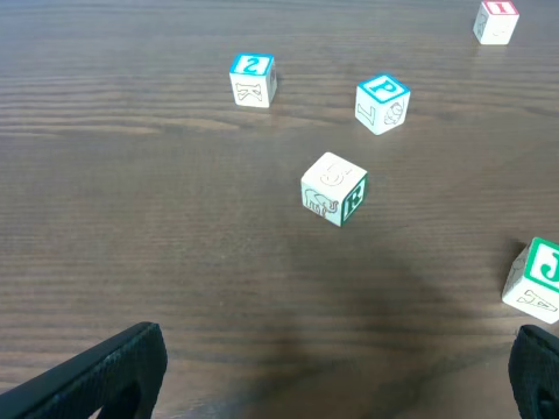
How far laterally do the gripper fingers have to travel to be aligned with the block at pixel (547, 277)? Tell me briefly.
Answer:
0.110 metres right, more or less.
How far ahead along the tool axis is the block at pixel (547, 277) from the TCP? Tell me briefly.
Answer:
Roughly 0.088 metres ahead of the tips.
